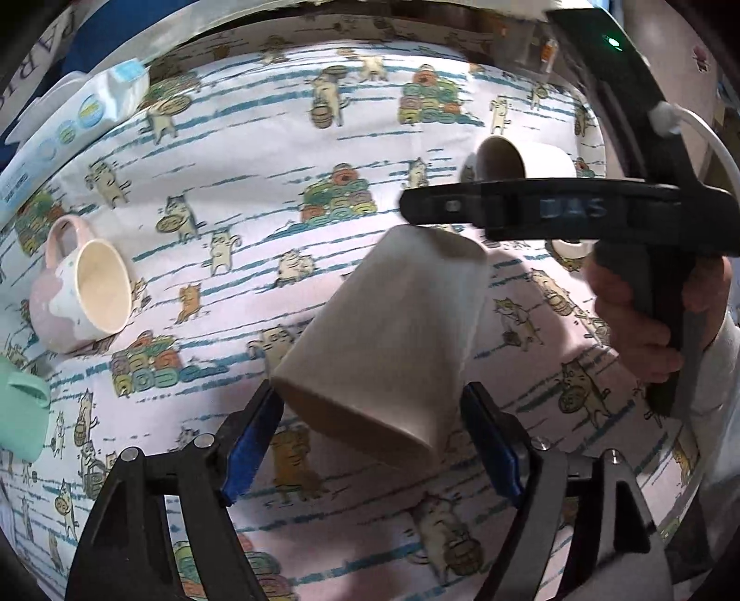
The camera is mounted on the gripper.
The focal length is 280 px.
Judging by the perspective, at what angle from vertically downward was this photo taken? 41°
